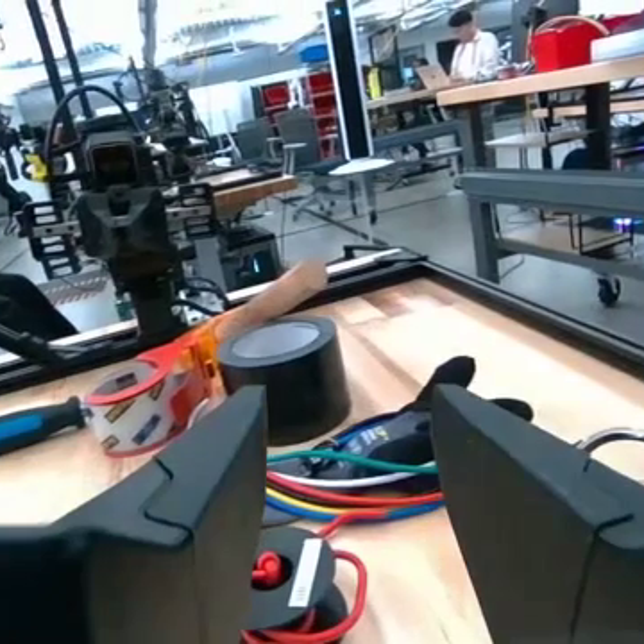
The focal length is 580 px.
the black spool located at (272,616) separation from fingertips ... 20.1 cm
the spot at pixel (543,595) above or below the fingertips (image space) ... below
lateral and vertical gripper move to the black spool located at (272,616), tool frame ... left: 2.0 cm; down: 16.8 cm
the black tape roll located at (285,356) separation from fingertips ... 34.7 cm
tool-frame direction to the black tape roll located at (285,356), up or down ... down
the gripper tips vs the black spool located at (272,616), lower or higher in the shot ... higher
